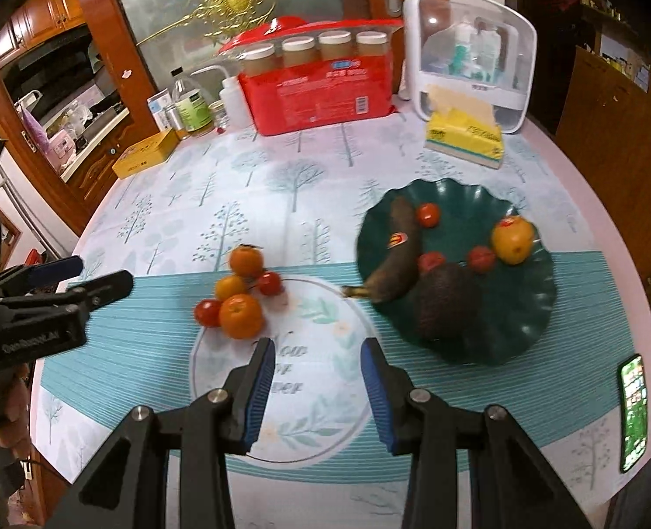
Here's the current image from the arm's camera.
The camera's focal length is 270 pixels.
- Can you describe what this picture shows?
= Black grippers reach over a dining table with fruit and vegetables on a white plate and a dark green one, with household items and a lit phone around them.
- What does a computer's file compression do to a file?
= Makes it take up less space
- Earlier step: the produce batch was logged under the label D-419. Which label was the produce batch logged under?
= D-419
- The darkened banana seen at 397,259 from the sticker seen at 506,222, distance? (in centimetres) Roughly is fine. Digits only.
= 14
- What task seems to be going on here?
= Produce seems to be being moved between two plates with a gripper.
